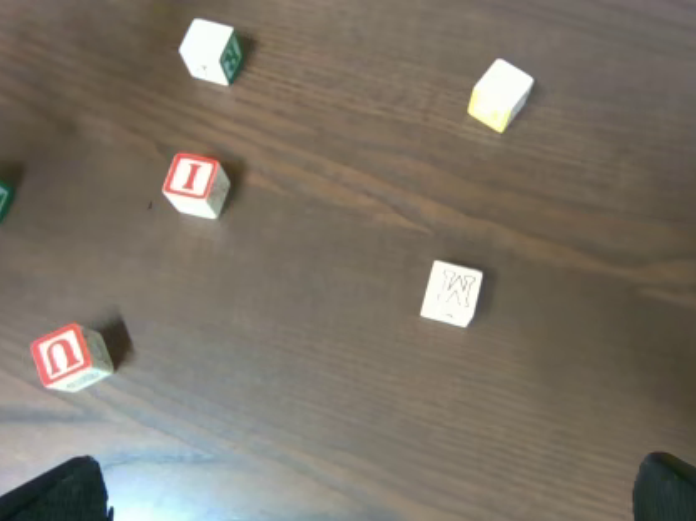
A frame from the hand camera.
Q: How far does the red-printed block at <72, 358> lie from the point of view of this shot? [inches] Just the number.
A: 12.6
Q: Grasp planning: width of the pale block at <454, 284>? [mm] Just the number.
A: 30
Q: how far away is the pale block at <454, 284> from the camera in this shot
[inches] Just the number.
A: 12.8
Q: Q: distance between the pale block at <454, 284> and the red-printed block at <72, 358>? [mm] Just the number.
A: 231
